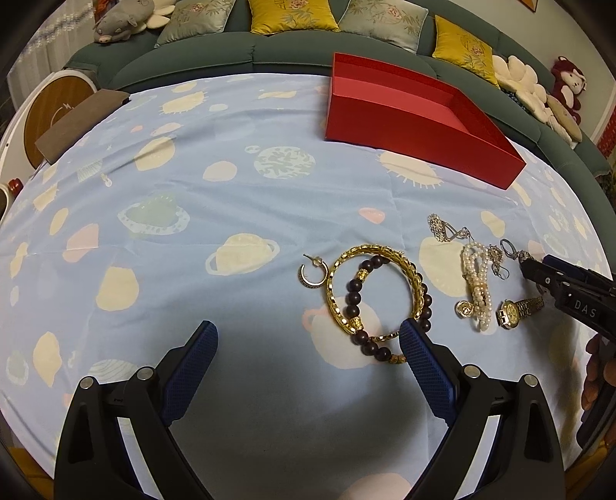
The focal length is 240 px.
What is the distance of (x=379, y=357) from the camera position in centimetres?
11.6

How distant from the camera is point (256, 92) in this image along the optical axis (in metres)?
0.265

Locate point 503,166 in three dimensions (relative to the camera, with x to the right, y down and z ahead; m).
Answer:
(0.221, -0.105, 0.189)

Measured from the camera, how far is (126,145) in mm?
198

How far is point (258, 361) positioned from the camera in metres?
0.113

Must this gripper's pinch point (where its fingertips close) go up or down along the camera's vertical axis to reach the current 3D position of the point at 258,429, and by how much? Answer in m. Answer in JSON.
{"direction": "down", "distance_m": 0.050}

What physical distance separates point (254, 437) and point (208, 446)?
0.087ft

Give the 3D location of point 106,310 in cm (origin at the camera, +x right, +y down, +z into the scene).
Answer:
(-13.2, 3.4, 11.1)

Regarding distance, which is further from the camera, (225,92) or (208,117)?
(225,92)

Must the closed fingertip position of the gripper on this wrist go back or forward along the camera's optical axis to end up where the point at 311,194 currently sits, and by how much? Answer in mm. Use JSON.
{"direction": "forward", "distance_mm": 42}

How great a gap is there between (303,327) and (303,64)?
881mm

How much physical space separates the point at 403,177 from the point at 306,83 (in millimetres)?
232

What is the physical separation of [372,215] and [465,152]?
0.142 m

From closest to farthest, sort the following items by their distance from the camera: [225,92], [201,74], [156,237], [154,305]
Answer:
[154,305] < [156,237] < [225,92] < [201,74]

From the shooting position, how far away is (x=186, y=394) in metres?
0.074

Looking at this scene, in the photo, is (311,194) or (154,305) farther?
(311,194)

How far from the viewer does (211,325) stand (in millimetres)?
110

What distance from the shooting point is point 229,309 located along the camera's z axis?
0.408 ft

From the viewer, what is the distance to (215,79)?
29.7 centimetres

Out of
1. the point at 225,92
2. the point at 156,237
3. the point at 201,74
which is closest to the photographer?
the point at 156,237

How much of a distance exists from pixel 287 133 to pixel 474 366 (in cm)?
23.7

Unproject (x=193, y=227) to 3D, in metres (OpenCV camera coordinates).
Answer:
(-0.080, -0.022, 0.149)

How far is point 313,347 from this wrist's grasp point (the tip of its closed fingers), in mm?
17

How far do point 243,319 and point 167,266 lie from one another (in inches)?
2.42

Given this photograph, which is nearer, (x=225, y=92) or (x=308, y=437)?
(x=308, y=437)

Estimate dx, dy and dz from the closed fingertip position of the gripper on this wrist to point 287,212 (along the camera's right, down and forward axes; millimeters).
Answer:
(-15, -67, 32)

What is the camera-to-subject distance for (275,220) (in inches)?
6.20
